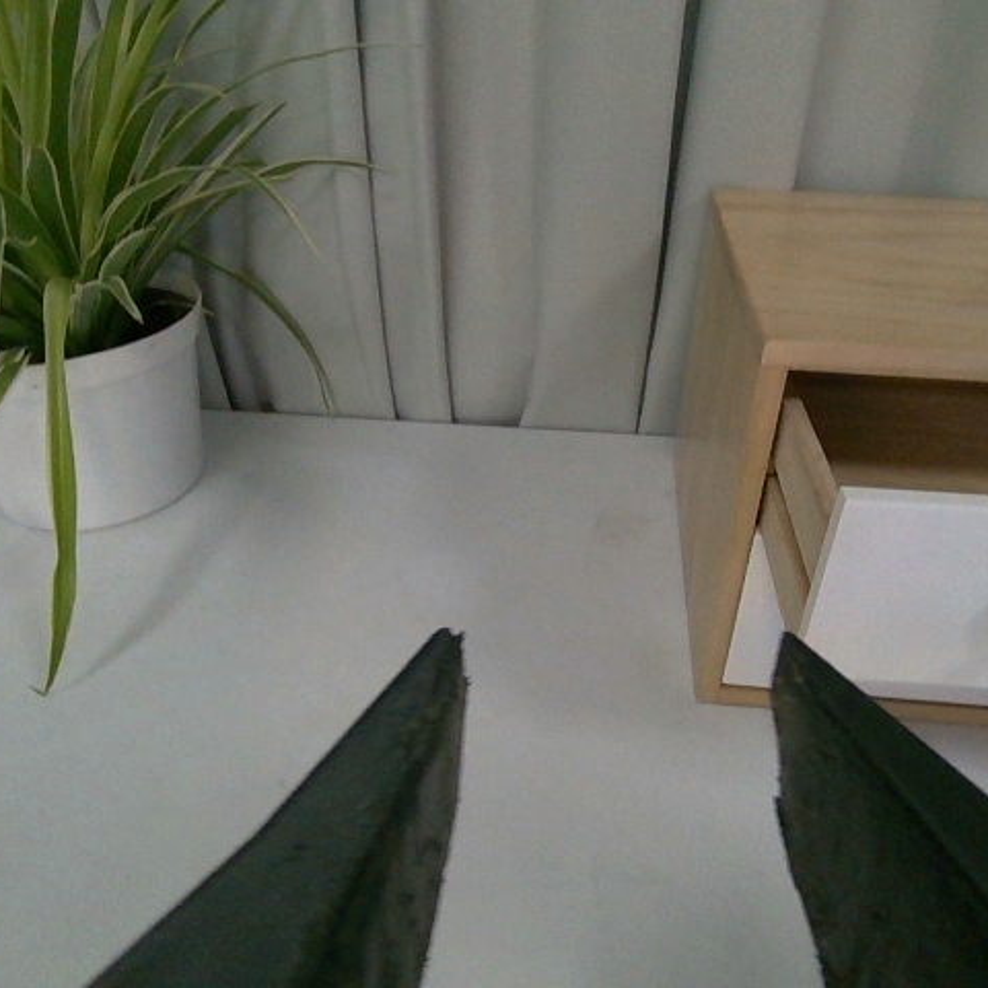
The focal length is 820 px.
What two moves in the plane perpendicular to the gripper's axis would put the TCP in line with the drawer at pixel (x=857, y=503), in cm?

Right by 9.6 cm and down by 6.5 cm

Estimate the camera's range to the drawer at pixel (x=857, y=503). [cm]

26.5 cm

